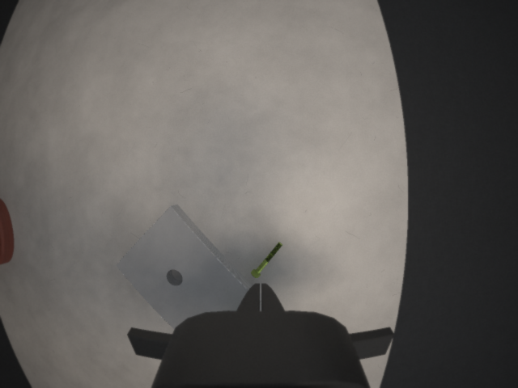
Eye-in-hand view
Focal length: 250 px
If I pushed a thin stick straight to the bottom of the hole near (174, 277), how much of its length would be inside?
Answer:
0.011 meters
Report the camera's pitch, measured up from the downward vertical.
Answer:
3 degrees
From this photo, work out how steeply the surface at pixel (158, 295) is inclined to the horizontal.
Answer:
0 degrees
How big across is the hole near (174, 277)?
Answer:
0.013 meters
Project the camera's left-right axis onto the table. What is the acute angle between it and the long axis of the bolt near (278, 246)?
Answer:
52 degrees
